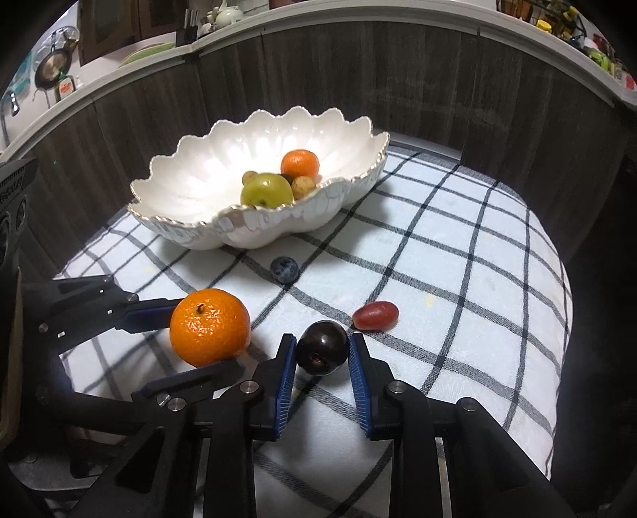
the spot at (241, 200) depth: 20.4 centimeters.
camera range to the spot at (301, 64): 49.1 centimeters.
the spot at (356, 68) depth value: 44.2 centimeters.
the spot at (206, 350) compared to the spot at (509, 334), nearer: The spot at (206, 350).
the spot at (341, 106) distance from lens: 54.8 centimeters.
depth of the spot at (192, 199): 26.3 centimeters.
